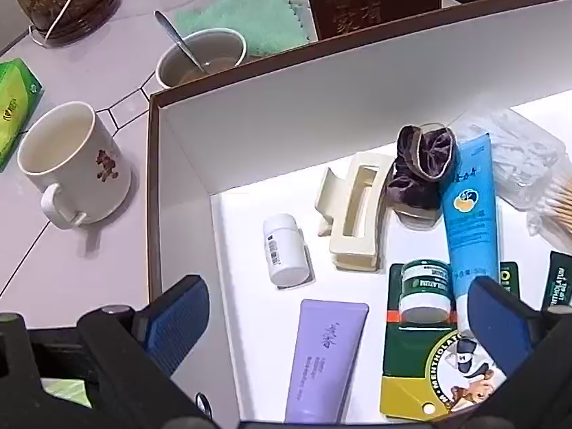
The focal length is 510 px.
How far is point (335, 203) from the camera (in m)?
0.358
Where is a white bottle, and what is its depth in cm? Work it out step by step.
Pixel: (285, 249)
Endpoints: (275, 215), (294, 286)
Span in the image = √((294 − 275)² + (286 − 215)²) = 73 px
Actual span ≈ 5.3 cm
Depth = focal length × actual span / span in the image = 510 × 5.3 / 73 = 37.0 cm
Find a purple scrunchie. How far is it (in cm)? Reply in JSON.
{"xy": [421, 165], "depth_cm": 33.8}
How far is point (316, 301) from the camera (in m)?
0.338
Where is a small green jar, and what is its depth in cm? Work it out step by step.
Pixel: (424, 292)
Endpoints: (425, 259), (425, 324)
Span in the image = 324 − 259 = 65 px
Actual span ≈ 4.1 cm
Depth = focal length × actual span / span in the image = 510 × 4.1 / 65 = 32.2 cm
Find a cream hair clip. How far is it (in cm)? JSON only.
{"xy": [353, 217], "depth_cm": 35.7}
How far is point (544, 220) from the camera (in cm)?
33.6
